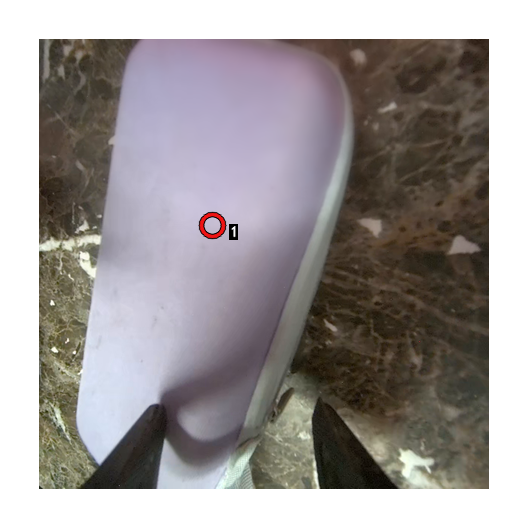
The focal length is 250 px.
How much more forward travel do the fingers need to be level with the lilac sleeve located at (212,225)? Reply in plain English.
In the pointing direction, the distance still to close between the jaws and the lilac sleeve located at (212,225) is 1.6 centimetres.

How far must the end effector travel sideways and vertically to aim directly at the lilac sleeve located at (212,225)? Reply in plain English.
Getting the TCP in line with the lilac sleeve located at (212,225) takes 0.9 centimetres left and 6.4 centimetres up.

